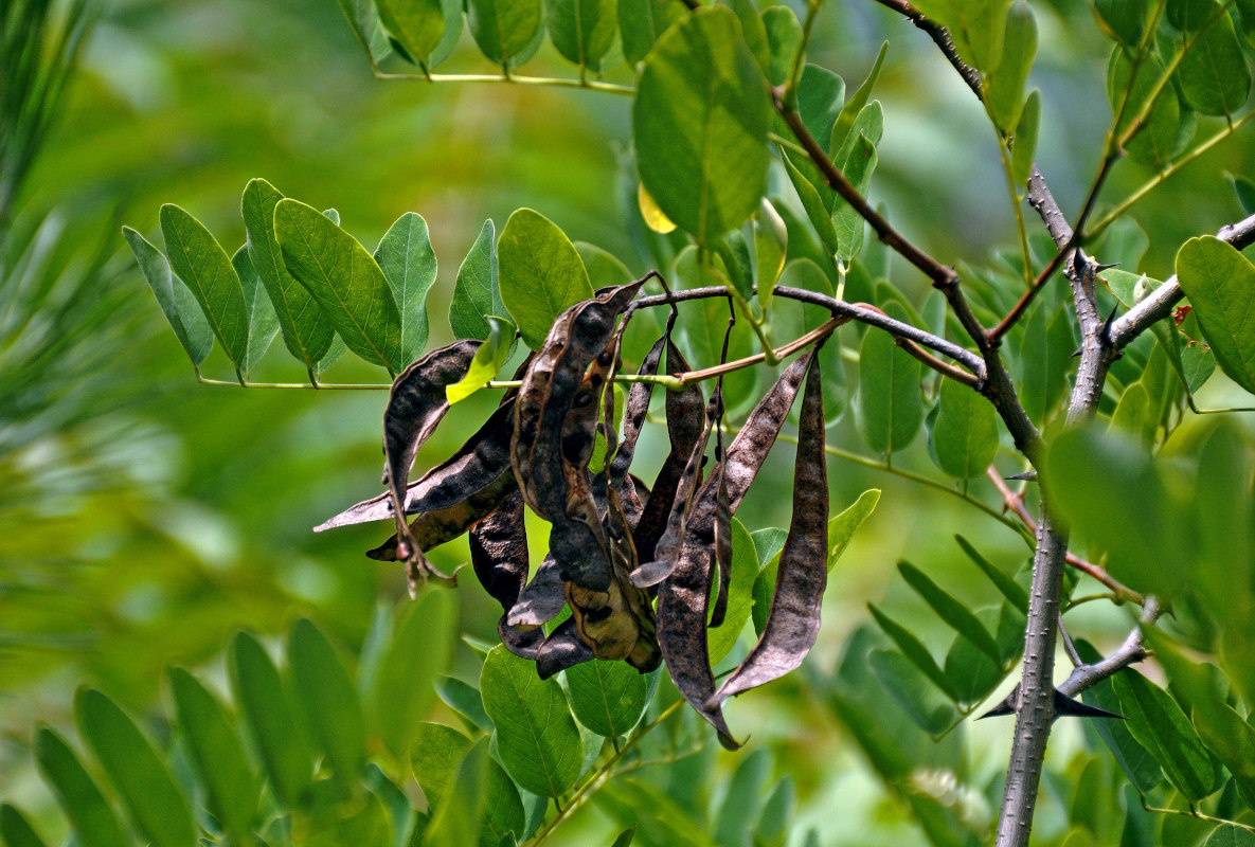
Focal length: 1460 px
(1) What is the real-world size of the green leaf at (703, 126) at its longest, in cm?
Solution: Approximately 3.9 cm
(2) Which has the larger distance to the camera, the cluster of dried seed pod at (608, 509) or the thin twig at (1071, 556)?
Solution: The thin twig
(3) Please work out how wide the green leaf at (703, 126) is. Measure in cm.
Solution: Approximately 2.3 cm
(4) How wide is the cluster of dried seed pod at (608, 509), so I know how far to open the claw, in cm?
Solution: Approximately 9.0 cm
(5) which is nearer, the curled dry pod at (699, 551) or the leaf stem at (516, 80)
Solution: The curled dry pod
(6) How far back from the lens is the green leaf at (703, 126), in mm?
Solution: Approximately 242 mm
